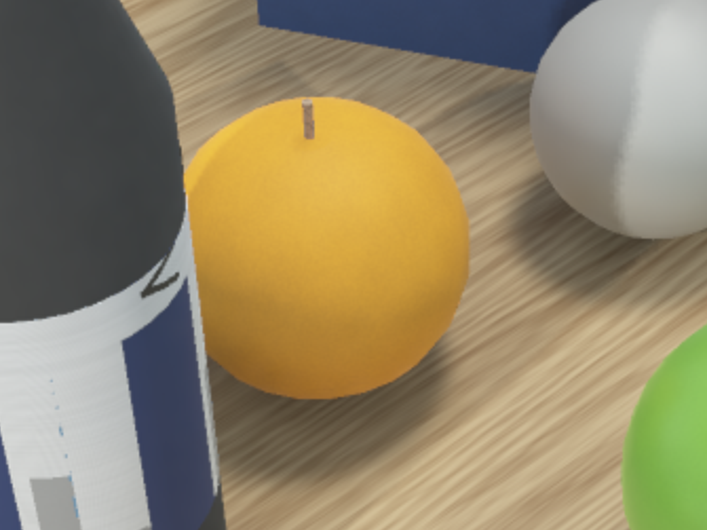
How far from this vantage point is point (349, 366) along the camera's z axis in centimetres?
46.3

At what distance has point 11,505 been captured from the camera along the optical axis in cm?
38.6

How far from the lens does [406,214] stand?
1.499 ft

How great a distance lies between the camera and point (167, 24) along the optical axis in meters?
0.62

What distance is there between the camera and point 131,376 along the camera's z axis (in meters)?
0.37

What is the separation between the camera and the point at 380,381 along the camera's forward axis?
1.561 feet
